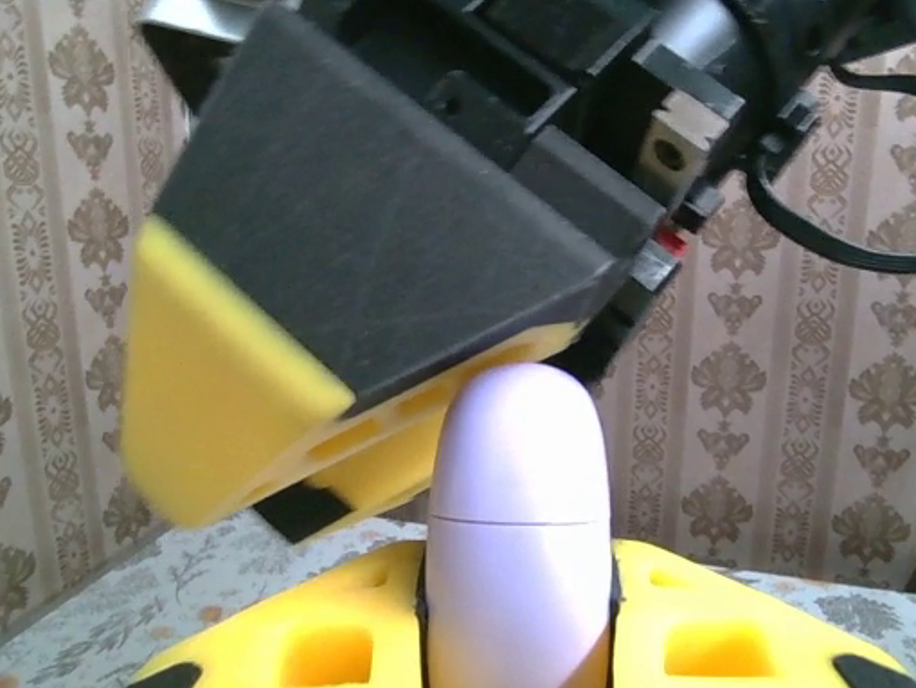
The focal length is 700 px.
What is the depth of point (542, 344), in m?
0.10
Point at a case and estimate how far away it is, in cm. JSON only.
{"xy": [519, 552], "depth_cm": 6.9}
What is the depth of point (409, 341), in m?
0.08
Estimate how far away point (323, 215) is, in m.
0.08
